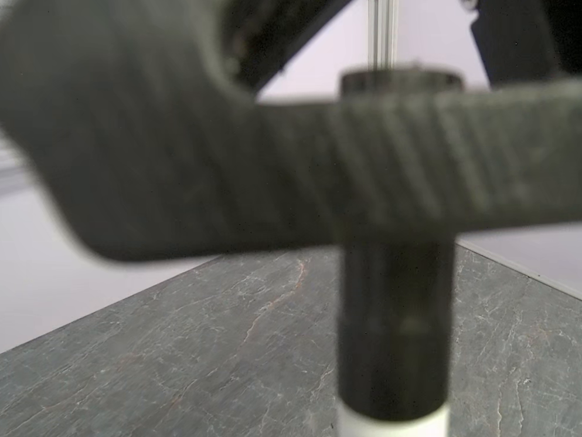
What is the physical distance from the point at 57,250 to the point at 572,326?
64.6 cm

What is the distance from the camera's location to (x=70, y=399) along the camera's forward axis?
18.05 inches

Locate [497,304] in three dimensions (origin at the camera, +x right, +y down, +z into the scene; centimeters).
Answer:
(28.5, 11.0, 49.4)

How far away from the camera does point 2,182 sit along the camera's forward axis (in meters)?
0.501

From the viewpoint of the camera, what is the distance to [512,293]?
1.670 ft

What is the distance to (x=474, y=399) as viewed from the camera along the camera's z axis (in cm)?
37.5

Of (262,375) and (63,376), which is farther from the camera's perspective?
(63,376)

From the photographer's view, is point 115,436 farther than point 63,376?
No

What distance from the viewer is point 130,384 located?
0.465m

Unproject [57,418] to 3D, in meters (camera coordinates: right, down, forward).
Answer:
(-0.223, 0.187, 0.441)

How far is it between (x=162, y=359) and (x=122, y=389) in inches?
1.88

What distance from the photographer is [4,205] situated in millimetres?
507

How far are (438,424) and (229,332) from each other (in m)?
0.487

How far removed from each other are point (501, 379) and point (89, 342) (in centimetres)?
48.6

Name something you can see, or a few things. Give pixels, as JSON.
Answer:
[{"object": "black cap", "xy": [393, 330]}]

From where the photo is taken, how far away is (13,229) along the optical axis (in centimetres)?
51.7

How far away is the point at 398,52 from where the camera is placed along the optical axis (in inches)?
27.93
